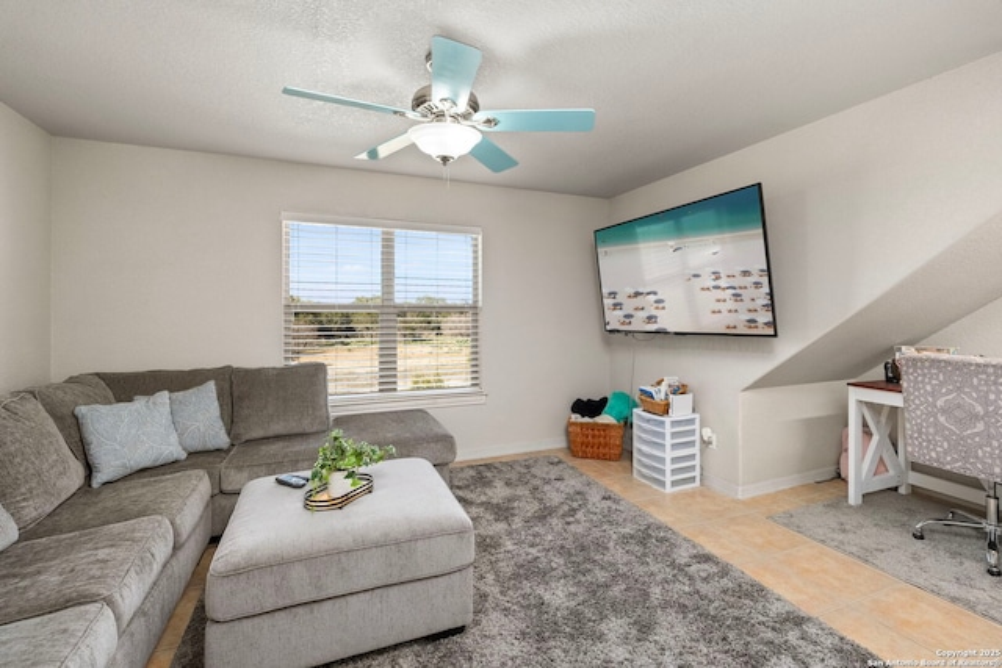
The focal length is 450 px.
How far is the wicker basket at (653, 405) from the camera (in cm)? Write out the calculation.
Edge pixels: (638, 401), (669, 406)
Actual size ≈ 24.0 cm
Size in the image = sqrt((669 - 638)^2 + (406 - 401)^2) = 31 px
Depth = focal length * actual size / size in the image = 450 * 24.0 / 31 = 348.4 cm
